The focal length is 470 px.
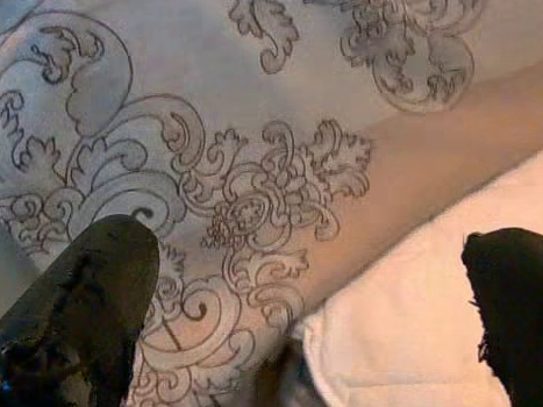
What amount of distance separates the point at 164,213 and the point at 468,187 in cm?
24.9

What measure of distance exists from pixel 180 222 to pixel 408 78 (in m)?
0.220

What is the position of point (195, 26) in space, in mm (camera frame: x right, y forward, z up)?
(-48, 298, 112)

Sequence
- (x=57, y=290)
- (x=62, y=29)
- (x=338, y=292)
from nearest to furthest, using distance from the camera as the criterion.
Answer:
(x=57, y=290), (x=62, y=29), (x=338, y=292)

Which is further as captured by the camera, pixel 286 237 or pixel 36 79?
pixel 286 237

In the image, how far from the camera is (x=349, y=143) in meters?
0.379

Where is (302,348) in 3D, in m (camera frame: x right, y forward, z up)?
(0.022, 0.327, -0.100)

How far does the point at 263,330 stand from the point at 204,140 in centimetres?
13.7

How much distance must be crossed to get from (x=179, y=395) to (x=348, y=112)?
0.241m

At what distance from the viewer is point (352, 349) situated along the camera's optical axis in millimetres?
298

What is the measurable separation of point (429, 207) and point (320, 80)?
0.444 ft

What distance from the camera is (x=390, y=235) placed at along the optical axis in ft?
1.201

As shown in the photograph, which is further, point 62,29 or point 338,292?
point 338,292

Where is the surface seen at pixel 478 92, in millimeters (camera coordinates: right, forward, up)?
(186, 418, 99)

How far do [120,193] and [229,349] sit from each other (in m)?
0.128

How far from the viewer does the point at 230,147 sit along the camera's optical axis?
13.02 inches

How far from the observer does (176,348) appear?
1.067ft

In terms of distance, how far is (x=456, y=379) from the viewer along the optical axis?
0.879 ft

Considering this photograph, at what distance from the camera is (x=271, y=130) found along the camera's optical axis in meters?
0.343

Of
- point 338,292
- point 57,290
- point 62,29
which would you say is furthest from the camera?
point 338,292

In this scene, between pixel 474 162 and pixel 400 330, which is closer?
pixel 400 330

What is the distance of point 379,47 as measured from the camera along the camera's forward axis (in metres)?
0.365

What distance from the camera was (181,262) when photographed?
1.090 ft
